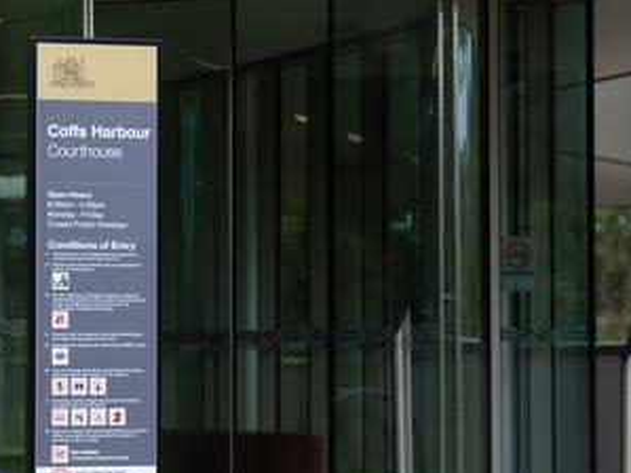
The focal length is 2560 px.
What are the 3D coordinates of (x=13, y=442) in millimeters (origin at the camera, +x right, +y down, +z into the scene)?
(-1484, 1012, 12557)

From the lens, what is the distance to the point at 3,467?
1253 centimetres

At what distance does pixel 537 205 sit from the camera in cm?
1528

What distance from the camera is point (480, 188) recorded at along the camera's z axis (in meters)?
14.6

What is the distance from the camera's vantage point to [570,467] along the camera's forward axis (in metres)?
15.2

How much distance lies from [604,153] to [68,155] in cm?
1529

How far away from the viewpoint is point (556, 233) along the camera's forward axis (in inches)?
602

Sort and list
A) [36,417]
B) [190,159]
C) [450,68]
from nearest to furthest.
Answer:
[36,417], [450,68], [190,159]

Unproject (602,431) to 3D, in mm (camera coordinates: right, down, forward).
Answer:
(2214, 1506, 19804)

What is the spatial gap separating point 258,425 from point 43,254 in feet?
21.3

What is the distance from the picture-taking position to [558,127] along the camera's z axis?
15297 millimetres

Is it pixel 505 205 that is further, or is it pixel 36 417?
pixel 505 205

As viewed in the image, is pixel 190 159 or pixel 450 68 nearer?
pixel 450 68

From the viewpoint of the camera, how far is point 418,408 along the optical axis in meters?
13.5

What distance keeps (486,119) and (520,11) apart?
27.1 inches

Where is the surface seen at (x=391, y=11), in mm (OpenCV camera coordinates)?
(413, -1221, 13893)

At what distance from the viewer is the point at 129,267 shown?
8.93 meters

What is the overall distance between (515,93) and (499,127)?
0.75 feet

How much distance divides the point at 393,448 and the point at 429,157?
161 centimetres

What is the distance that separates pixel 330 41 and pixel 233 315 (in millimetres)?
1864

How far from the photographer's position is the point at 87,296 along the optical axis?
887cm

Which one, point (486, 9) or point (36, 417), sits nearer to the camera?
point (36, 417)

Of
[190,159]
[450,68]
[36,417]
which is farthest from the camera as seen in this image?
[190,159]
